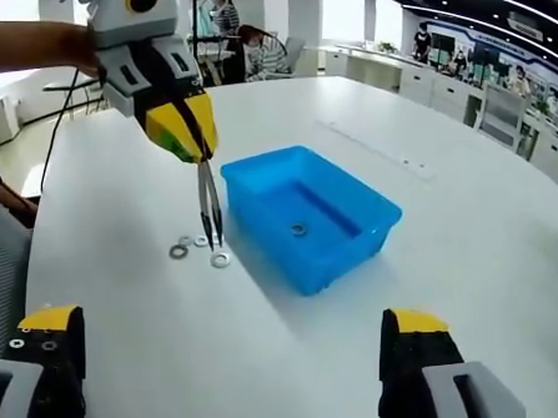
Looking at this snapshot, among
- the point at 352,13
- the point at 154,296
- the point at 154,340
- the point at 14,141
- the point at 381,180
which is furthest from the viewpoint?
the point at 352,13

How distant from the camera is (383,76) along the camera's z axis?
2951 millimetres

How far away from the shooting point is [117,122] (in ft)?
1.790

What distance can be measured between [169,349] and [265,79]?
2.312 meters

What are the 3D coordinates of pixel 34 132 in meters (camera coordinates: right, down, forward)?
(-3.435, -1.064, 2.427)

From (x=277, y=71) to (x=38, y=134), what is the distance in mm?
3302

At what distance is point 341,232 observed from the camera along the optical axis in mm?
289

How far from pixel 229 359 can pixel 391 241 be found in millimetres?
213

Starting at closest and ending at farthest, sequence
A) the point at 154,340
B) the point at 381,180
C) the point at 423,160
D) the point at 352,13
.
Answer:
1. the point at 154,340
2. the point at 381,180
3. the point at 423,160
4. the point at 352,13

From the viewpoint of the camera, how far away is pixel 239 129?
1.685 feet

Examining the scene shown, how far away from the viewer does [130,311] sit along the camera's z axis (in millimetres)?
188

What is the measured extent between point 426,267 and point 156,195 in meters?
0.341

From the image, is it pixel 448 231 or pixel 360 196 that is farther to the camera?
pixel 448 231

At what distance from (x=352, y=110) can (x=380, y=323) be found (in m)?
0.617

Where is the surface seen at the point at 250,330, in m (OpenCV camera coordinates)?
(-0.020, 0.096, 0.193)

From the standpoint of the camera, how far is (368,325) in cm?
20.2

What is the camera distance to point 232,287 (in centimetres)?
22.4

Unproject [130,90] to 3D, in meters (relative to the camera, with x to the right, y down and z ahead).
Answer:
(-0.102, -0.084, 0.150)

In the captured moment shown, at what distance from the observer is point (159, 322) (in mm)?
185

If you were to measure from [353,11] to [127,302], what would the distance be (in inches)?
245.22

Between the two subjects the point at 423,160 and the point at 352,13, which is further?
the point at 352,13

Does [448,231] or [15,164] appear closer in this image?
[448,231]

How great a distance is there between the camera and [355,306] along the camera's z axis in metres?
0.217
